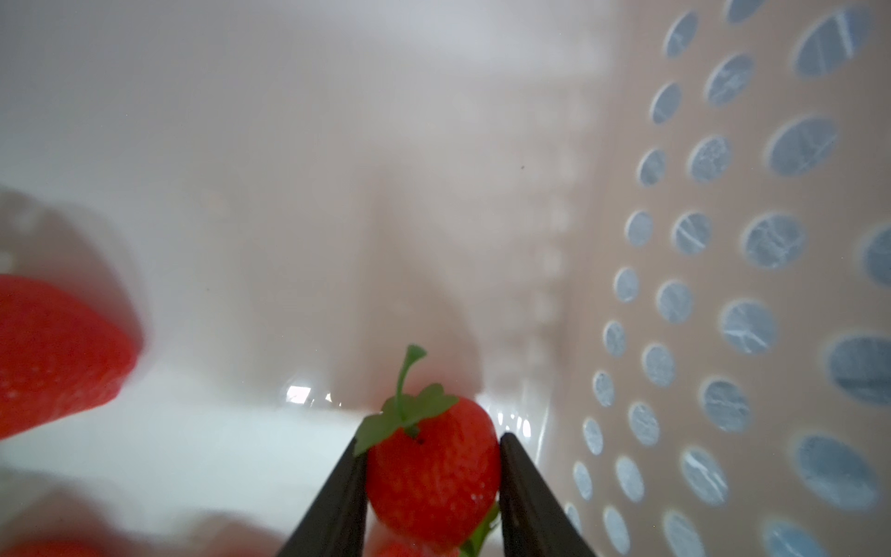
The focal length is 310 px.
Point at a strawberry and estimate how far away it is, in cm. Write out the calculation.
Position in the image: (428, 442)
Endpoints: (369, 416), (496, 494)
Apparent size = sqrt((496 - 369)^2 + (494 - 416)^2) = 149 px
Real size: about 4.1 cm
Depth = focal length * real size / apparent size = 310 * 4.1 / 149 = 8.5 cm
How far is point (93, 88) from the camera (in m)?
0.083
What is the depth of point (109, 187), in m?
0.087
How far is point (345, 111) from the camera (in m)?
0.090
